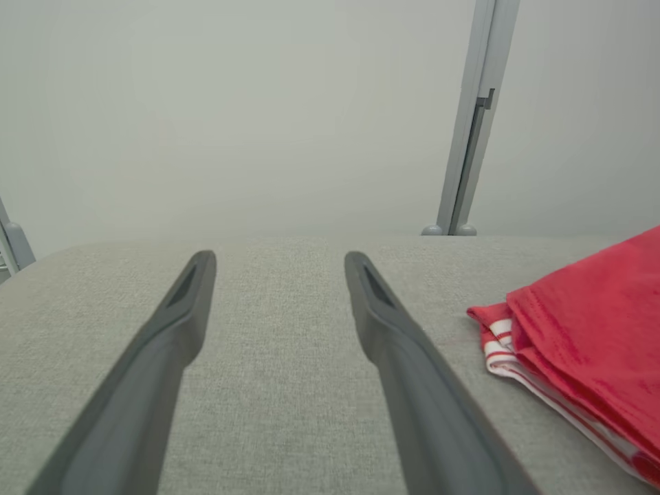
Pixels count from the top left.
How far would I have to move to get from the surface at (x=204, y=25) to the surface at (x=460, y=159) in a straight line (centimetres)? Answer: 53.1cm
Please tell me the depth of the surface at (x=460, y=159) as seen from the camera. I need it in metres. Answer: 0.685m
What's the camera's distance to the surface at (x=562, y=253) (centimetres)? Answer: 37.9cm
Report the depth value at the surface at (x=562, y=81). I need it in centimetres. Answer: 61.7cm
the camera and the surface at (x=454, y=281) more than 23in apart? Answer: Nope
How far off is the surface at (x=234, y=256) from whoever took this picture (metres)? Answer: 0.380m
